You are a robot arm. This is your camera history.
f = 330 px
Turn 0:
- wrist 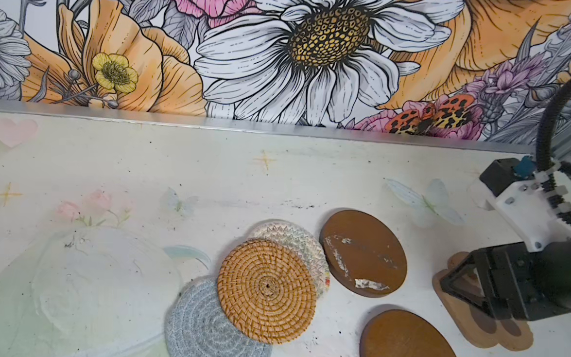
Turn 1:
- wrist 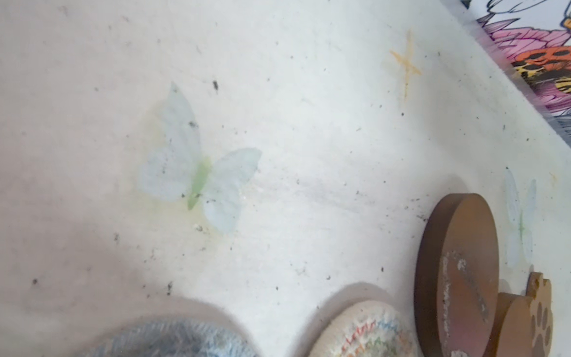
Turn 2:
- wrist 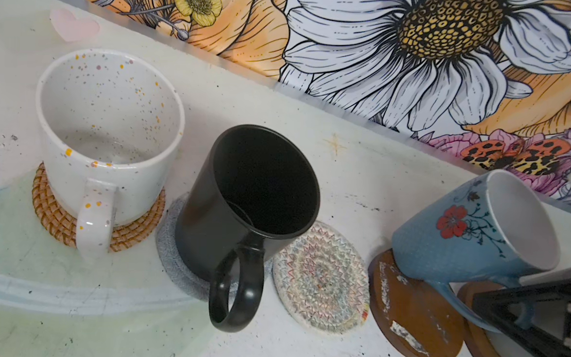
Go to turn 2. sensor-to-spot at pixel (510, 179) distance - 341 millimetres
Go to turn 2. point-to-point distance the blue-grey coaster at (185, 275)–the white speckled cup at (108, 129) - 131 millimetres
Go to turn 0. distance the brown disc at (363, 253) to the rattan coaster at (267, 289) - 139 millimetres
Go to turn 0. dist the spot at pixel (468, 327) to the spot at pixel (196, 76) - 452 millimetres
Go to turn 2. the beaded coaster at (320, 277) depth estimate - 320 millimetres
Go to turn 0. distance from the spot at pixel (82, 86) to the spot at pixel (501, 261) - 532 millimetres
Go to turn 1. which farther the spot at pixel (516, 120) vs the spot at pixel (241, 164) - the spot at pixel (516, 120)
